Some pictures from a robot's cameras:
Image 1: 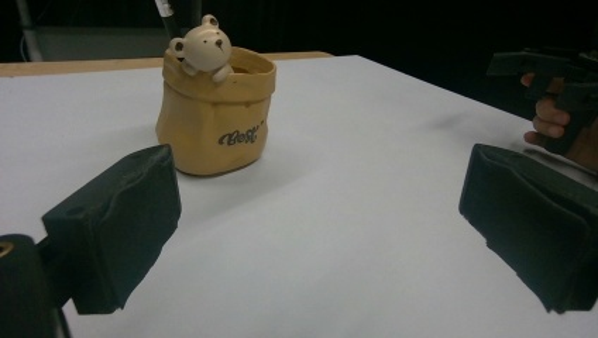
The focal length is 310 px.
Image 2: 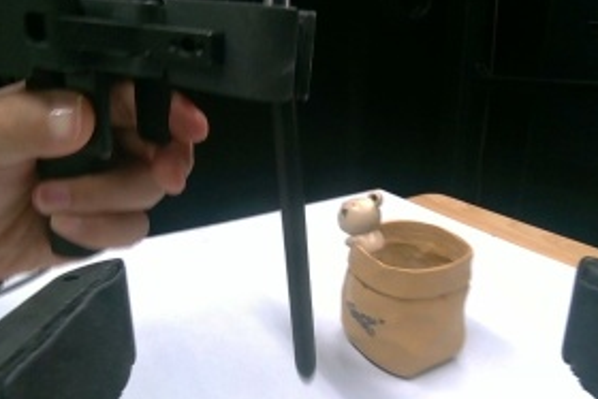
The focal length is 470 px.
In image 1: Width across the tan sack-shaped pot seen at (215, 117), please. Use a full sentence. The tan sack-shaped pot seen at (215, 117) is roughly 73 millimeters across.
